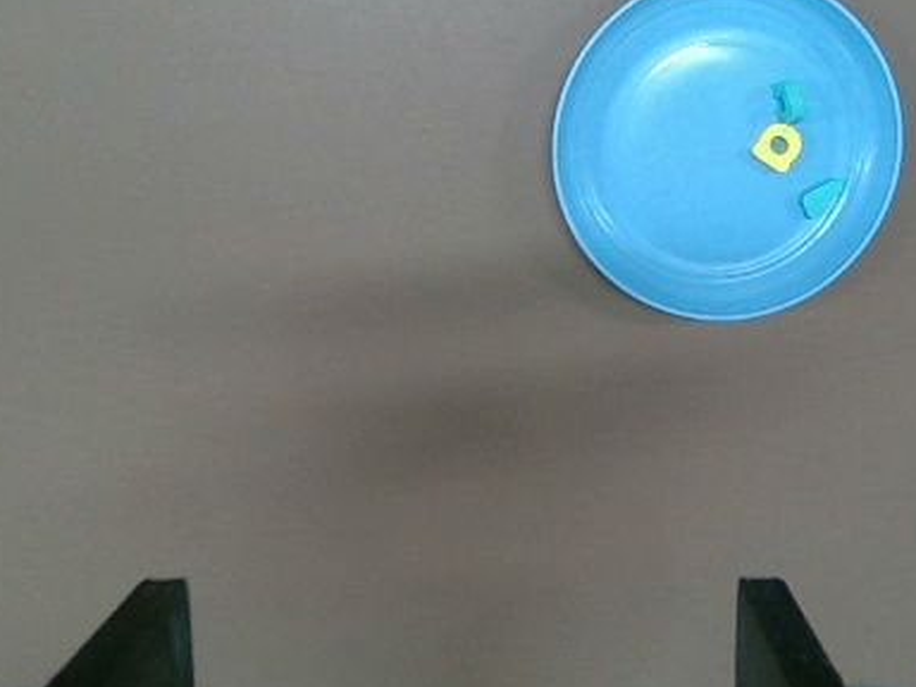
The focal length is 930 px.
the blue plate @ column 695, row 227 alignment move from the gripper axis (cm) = right by 10.9, then up by 4.1
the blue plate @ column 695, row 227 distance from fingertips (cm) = 40.0
